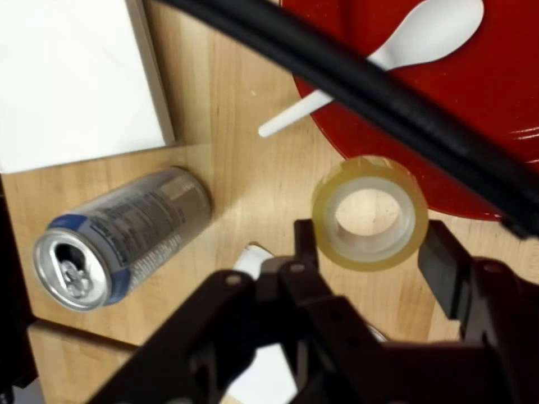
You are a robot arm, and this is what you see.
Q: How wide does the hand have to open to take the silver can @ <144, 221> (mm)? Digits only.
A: 63
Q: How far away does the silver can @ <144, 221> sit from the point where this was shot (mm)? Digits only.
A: 273
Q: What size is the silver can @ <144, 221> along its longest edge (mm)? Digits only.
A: 132
